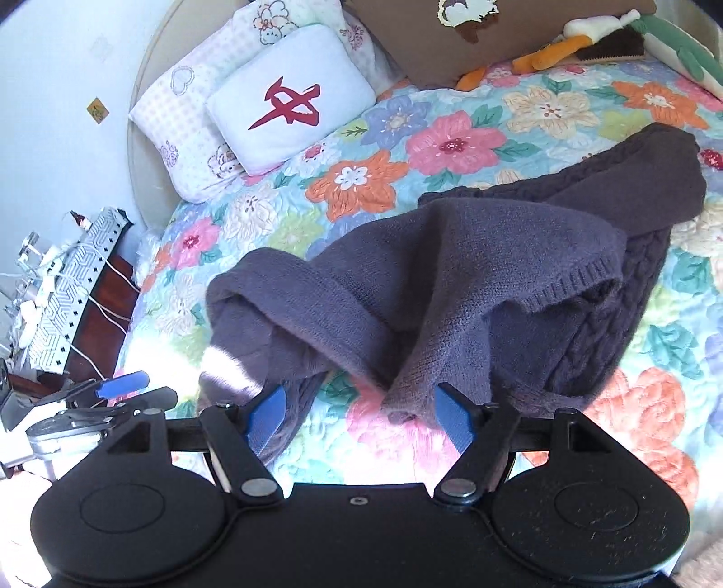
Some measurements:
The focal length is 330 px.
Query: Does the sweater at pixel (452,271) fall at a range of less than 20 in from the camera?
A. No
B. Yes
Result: B. Yes
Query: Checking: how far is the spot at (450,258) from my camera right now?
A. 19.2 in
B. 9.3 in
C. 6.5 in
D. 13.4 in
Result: B. 9.3 in
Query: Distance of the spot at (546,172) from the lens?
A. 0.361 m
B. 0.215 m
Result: A. 0.361 m
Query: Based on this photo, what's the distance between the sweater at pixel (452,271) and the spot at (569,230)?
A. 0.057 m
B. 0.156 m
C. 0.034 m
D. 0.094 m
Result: D. 0.094 m
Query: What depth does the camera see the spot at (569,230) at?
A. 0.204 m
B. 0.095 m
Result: A. 0.204 m
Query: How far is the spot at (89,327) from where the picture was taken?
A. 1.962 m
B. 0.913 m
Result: B. 0.913 m
